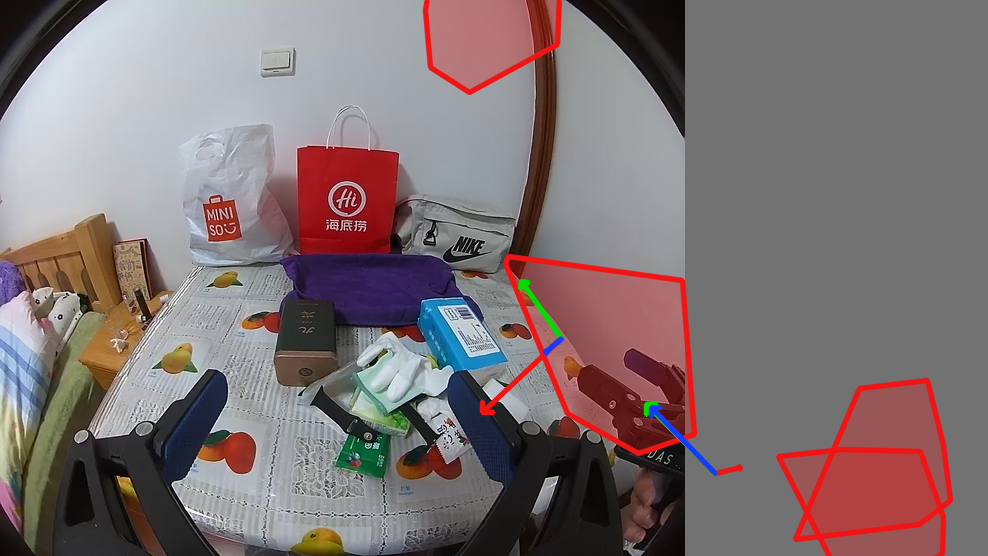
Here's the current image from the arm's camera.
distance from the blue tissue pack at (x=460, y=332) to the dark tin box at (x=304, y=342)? about 23.0cm
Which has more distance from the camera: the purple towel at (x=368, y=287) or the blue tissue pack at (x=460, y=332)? the purple towel
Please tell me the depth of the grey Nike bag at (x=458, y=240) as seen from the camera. about 60.2cm
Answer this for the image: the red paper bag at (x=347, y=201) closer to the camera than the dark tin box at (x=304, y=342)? nope
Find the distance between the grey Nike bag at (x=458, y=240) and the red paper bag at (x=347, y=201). about 29.3cm
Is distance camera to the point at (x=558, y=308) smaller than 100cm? yep
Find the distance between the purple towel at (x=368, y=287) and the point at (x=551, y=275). about 60.6cm
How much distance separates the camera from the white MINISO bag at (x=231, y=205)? about 48.8cm
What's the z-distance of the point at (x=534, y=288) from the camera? about 70.7cm
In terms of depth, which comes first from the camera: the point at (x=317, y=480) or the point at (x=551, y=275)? the point at (x=317, y=480)
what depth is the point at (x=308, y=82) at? about 50.2cm
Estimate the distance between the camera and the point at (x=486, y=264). about 63.7cm
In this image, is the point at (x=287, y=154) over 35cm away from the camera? yep
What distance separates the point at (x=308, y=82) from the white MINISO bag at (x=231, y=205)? about 38.7cm
